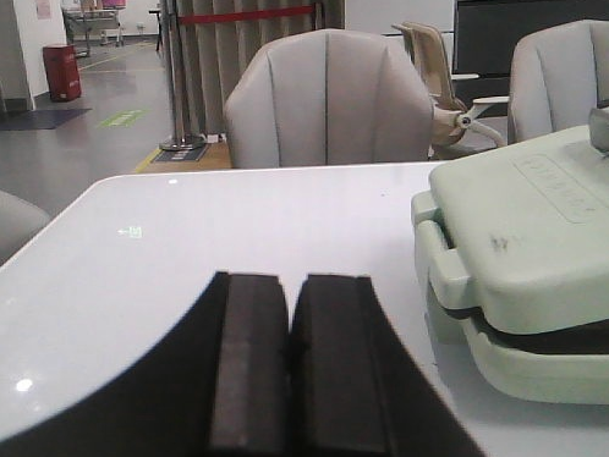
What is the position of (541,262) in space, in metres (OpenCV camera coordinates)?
(0.138, 0.019, 0.357)

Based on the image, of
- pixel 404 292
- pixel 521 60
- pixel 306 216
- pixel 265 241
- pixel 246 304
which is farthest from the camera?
pixel 521 60

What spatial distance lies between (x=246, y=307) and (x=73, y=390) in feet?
1.29

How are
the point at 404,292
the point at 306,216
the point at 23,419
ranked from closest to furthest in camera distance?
the point at 23,419 → the point at 404,292 → the point at 306,216

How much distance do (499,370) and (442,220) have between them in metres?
0.17

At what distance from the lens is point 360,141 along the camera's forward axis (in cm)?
146.8

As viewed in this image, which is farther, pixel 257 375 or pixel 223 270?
pixel 223 270

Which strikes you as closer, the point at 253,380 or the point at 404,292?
the point at 253,380

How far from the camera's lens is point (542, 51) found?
1315mm

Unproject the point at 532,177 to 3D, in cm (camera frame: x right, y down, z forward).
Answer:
(17.6, -4.0, 46.7)

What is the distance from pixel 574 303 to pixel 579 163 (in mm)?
165

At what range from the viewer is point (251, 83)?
55.33 inches

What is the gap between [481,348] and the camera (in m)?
0.38

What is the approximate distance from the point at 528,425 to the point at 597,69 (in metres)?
1.20

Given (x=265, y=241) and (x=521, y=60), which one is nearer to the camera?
(x=265, y=241)

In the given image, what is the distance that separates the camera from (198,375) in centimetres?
8.1

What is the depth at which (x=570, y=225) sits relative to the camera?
38.5 cm

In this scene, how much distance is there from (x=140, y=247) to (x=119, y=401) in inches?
24.84

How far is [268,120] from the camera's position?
144.7 centimetres

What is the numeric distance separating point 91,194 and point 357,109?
2.554ft

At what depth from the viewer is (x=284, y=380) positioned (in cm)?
8.7

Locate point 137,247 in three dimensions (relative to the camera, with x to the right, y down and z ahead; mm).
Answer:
(-190, 21, 684)

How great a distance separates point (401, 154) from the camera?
1.40m
